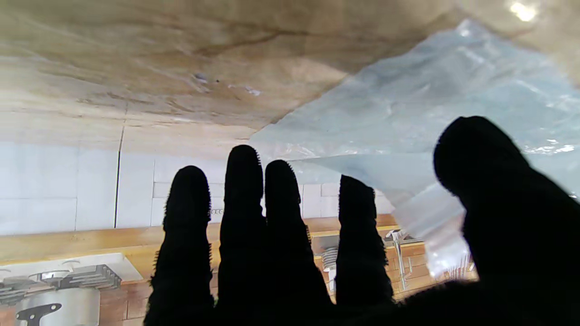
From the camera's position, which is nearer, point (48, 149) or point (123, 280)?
point (48, 149)

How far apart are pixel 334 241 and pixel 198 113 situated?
514 mm

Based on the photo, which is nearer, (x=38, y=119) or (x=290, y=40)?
(x=290, y=40)

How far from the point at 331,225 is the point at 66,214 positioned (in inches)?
19.49

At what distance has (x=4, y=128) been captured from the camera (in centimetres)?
23.8

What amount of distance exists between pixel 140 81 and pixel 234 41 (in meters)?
0.06

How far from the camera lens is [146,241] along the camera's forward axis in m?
0.42

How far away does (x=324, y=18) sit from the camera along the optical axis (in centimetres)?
6.2

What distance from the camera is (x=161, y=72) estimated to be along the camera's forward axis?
0.10m

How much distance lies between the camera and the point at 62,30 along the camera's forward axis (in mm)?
71

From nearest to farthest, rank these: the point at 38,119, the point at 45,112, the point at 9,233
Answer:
the point at 45,112 < the point at 38,119 < the point at 9,233

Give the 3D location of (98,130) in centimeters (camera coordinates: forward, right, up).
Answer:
(23.2, -18.1, 3.0)

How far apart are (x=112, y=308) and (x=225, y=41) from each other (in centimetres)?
48.3

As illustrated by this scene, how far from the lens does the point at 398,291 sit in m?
0.64

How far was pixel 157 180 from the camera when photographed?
16.60 inches

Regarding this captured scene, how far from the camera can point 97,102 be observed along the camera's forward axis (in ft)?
0.46

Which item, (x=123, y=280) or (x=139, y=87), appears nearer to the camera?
(x=139, y=87)

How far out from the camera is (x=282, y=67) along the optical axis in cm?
8.7

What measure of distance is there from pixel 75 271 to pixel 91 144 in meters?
0.20

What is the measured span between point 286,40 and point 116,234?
45.6cm

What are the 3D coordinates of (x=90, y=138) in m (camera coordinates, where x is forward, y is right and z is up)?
(0.287, -0.233, 0.028)

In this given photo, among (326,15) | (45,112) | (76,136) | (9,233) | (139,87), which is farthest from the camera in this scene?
(9,233)

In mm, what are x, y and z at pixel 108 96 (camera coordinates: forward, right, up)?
(129, -95, 35)
